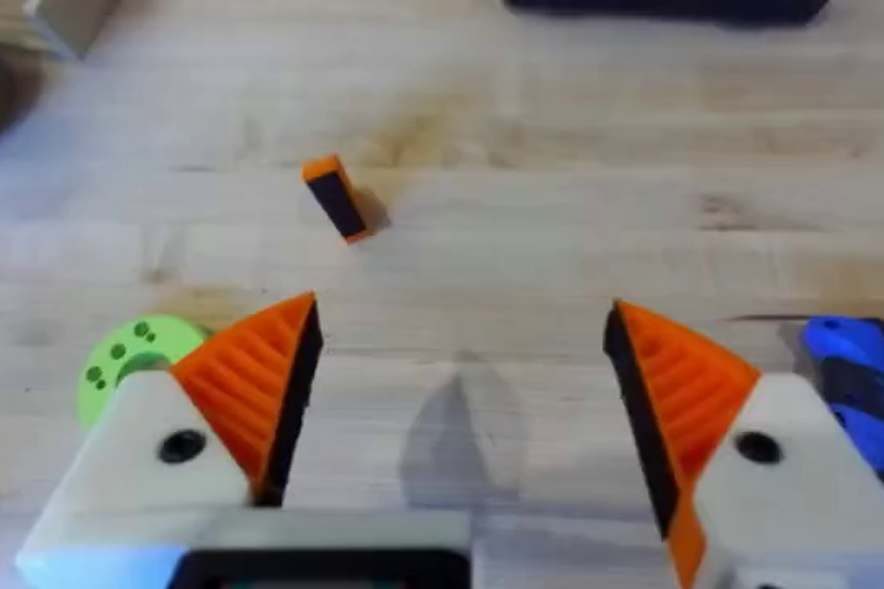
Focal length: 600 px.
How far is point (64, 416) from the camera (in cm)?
38.4
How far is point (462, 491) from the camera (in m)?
0.350
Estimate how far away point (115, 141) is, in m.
0.452
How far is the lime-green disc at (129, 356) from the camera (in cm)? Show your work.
True size ≈ 7.8 cm
Edges: (78, 396), (182, 317)
Size in the image = √((182 − 78)² + (396 − 317)²) = 131 px
Distance = focal length × true size ÷ size in the image = 600 × 7.8 ÷ 131 = 35.7 cm
